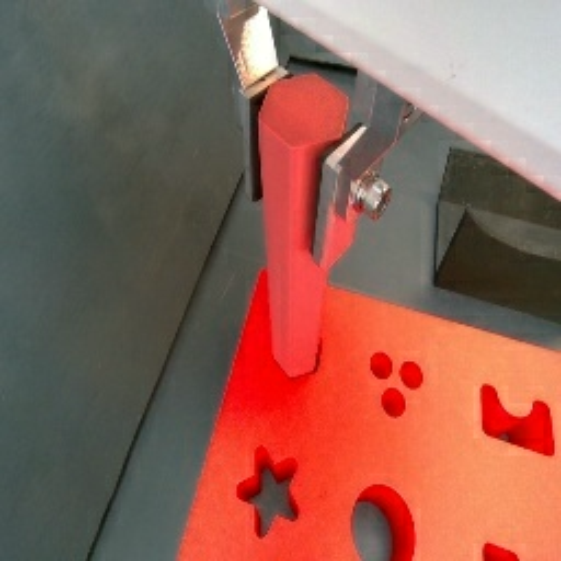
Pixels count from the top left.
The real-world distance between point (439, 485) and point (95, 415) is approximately 23 centimeters.
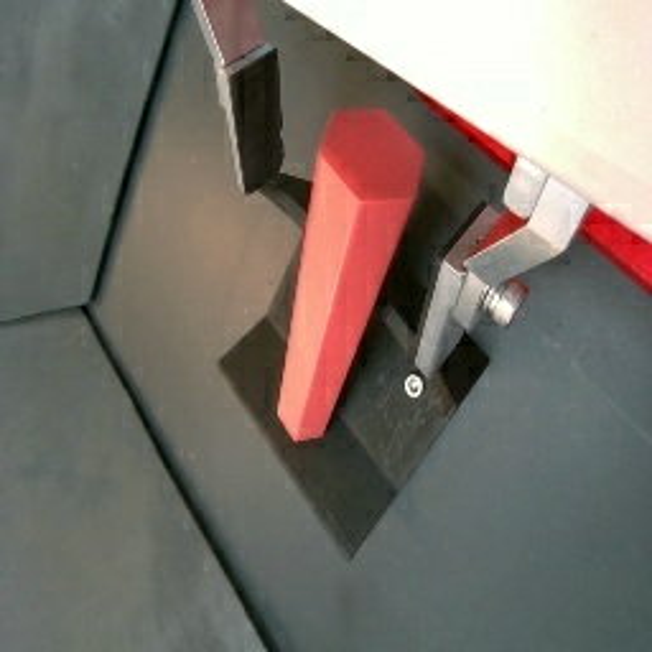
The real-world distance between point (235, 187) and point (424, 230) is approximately 14 centimeters.
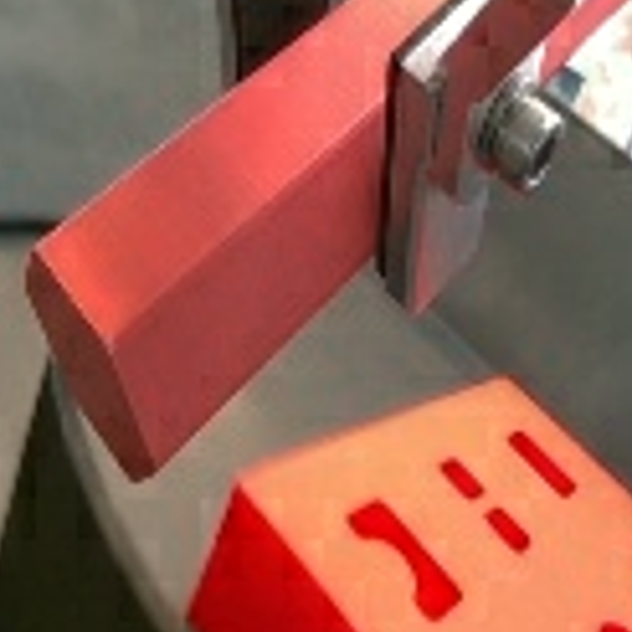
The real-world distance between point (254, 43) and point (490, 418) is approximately 28 centimeters.
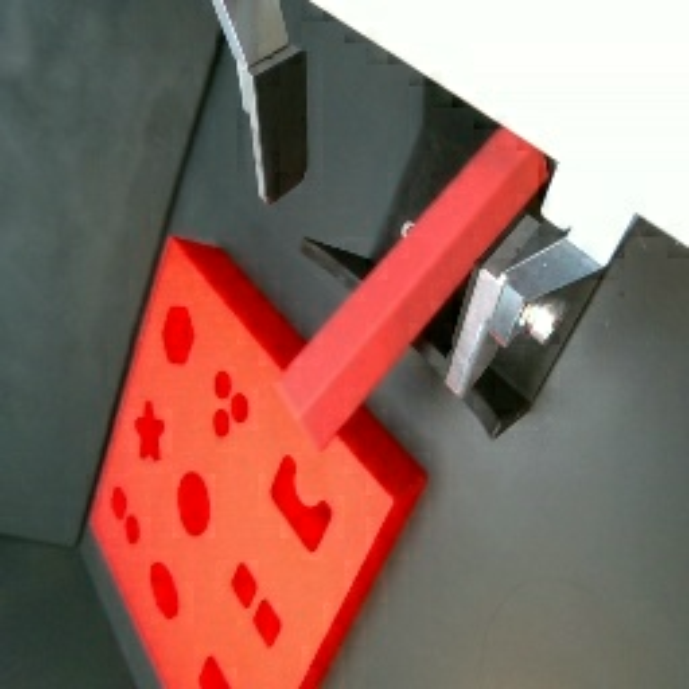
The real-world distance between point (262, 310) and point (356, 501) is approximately 13 centimeters.
